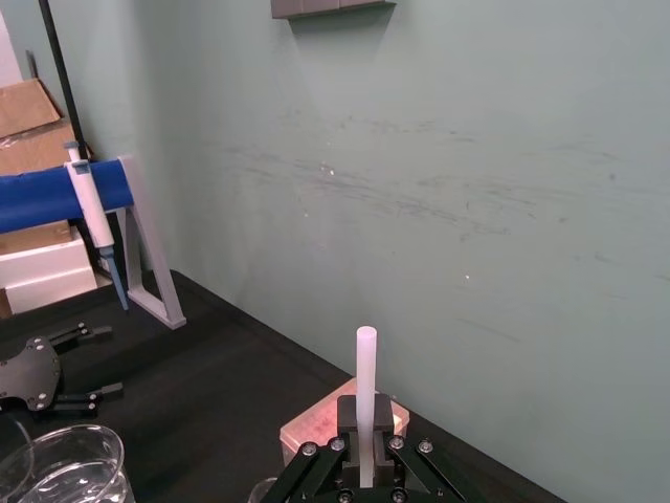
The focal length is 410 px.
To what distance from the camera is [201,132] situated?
3.723 feet

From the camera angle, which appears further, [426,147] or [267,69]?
[267,69]

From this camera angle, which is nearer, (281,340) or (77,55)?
(281,340)

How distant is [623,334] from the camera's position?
57.5cm

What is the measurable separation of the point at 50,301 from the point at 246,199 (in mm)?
1042

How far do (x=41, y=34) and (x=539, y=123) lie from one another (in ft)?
6.846

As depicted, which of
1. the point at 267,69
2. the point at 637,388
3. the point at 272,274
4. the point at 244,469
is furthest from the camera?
the point at 272,274

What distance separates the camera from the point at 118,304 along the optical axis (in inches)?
29.58

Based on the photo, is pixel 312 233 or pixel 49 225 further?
pixel 49 225

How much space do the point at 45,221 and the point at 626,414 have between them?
2.850ft

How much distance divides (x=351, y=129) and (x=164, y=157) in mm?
803

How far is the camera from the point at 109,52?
1.366 m

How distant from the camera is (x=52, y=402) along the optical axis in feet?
1.268

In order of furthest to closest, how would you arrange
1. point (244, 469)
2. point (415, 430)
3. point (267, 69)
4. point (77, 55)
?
1. point (77, 55)
2. point (267, 69)
3. point (415, 430)
4. point (244, 469)

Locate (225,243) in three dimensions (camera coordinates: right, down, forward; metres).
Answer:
(-0.340, -0.043, 1.237)

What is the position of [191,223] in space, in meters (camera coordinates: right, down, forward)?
(-0.485, -0.113, 1.348)

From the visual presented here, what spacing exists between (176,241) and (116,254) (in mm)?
300

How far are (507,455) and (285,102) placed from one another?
841mm

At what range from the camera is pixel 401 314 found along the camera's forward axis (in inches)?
33.44

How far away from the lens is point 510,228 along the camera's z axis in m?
0.638

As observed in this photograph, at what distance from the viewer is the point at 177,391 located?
54.9 cm

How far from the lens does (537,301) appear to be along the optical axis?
2.115 ft

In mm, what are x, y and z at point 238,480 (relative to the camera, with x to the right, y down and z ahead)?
(-106, 233, 429)
